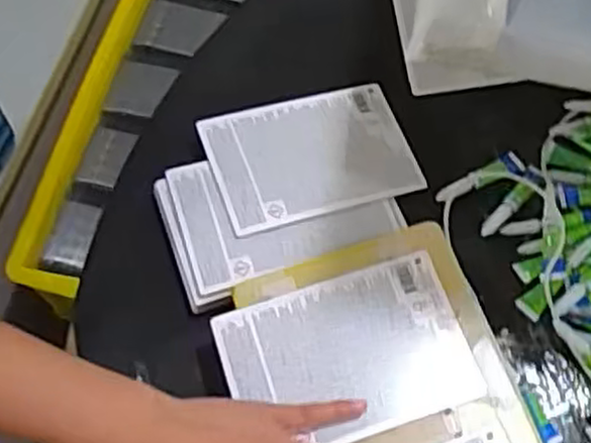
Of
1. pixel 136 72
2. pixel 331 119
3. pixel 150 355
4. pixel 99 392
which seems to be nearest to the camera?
pixel 99 392

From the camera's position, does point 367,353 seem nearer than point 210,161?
Yes

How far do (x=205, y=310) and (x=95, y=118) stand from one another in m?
0.440

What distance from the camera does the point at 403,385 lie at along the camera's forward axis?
51.8 centimetres

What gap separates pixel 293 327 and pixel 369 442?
96 mm

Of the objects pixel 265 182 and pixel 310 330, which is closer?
pixel 310 330

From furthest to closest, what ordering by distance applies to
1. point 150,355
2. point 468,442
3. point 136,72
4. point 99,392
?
point 136,72 > point 150,355 > point 468,442 > point 99,392

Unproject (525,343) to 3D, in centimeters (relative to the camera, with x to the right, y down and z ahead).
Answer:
(18.1, 9.6, 57.5)

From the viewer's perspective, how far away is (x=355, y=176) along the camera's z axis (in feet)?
2.055

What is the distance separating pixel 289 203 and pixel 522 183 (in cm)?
19.4

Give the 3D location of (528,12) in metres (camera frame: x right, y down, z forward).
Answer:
(0.161, -0.144, 0.500)

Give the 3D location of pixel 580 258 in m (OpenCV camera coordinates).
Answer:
(0.225, 0.030, 0.576)

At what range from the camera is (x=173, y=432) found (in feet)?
1.497

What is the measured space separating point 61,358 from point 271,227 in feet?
0.662

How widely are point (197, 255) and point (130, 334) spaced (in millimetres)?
78

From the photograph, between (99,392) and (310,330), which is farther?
(310,330)

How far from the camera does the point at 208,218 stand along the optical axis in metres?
0.596

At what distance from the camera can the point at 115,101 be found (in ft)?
3.074

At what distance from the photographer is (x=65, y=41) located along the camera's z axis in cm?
103.7

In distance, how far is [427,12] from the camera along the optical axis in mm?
522

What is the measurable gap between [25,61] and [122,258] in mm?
563

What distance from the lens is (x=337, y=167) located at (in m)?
0.630

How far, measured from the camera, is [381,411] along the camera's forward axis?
0.512 m
